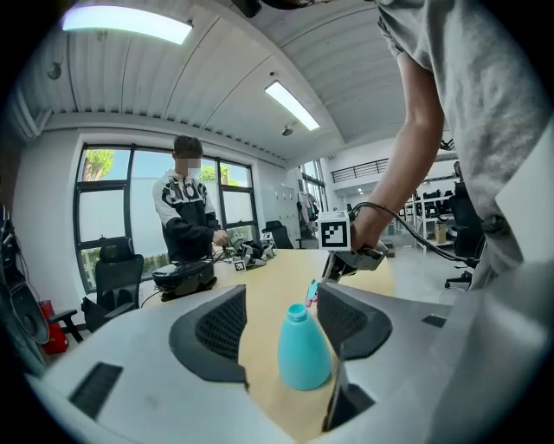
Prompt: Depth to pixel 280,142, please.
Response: I'd say 288.4 cm.

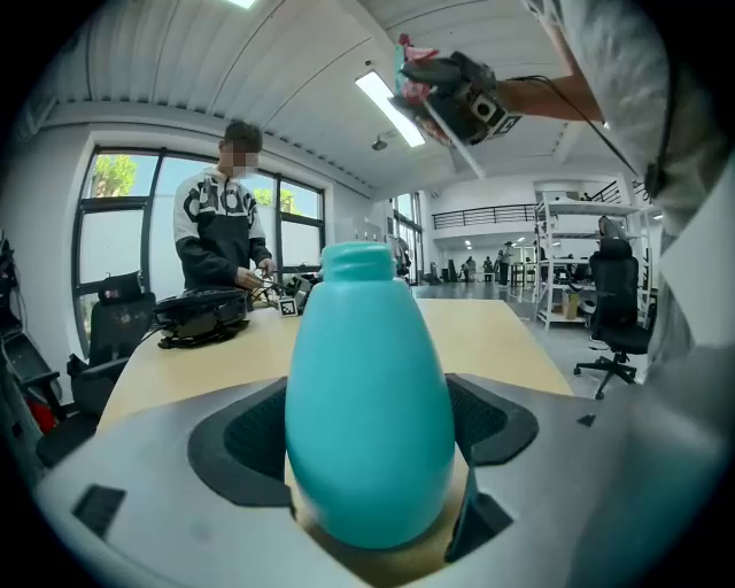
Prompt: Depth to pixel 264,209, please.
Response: I'd say 214.9 cm.

